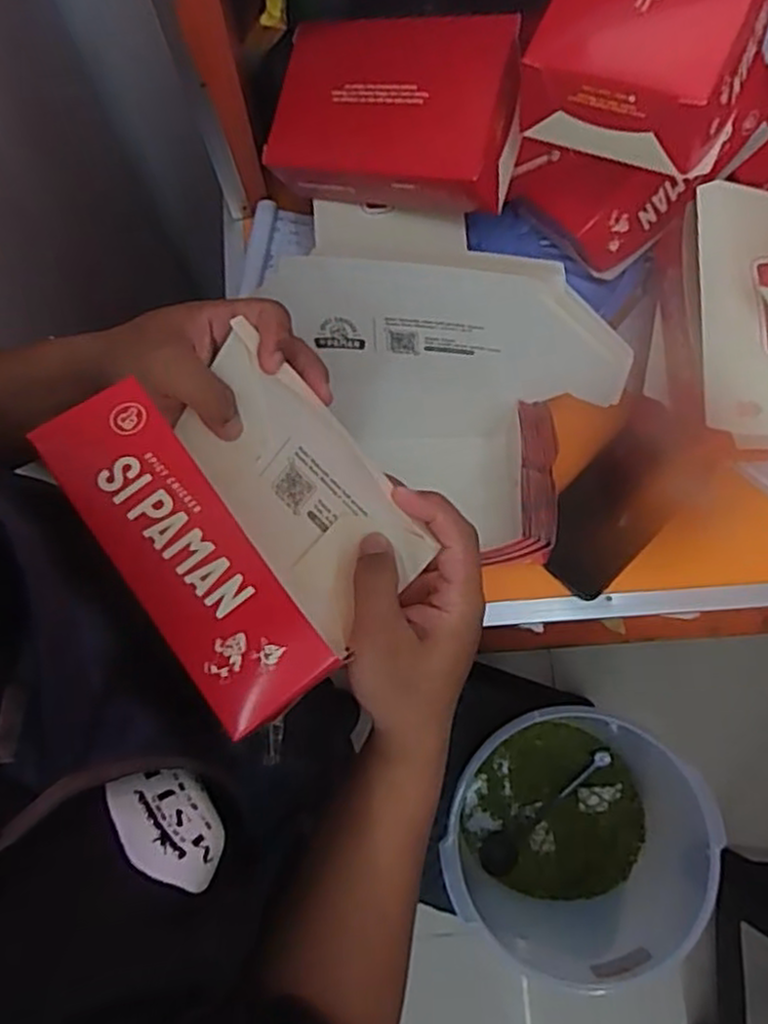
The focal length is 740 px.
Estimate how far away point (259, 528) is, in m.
0.34
